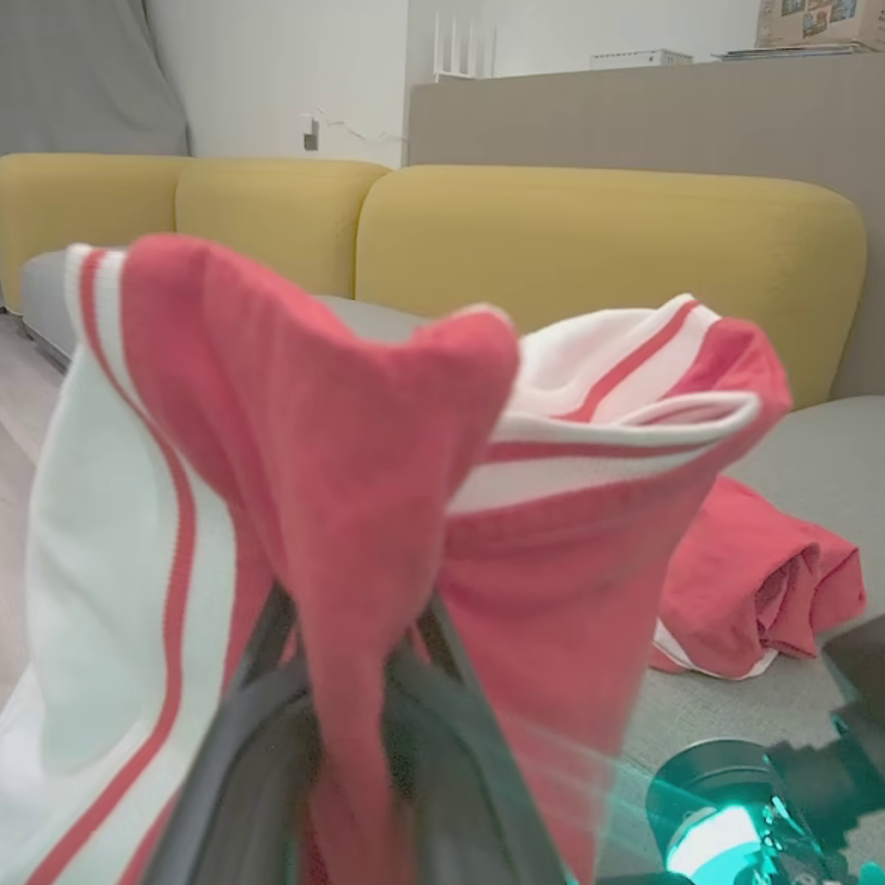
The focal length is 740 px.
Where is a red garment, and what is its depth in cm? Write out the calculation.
Pixel: (763, 575)
Endpoints: (717, 676), (801, 520)
Apparent size = sqrt((801 - 717)^2 + (676 - 520)^2) = 177 px
Physical size: about 12.1 cm
Depth = focal length * physical size / apparent size = 740 * 12.1 / 177 = 50.6 cm
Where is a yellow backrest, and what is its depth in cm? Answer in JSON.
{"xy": [555, 243], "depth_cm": 145.6}
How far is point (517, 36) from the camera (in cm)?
214.1
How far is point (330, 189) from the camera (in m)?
2.027
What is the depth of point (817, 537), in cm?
52.2
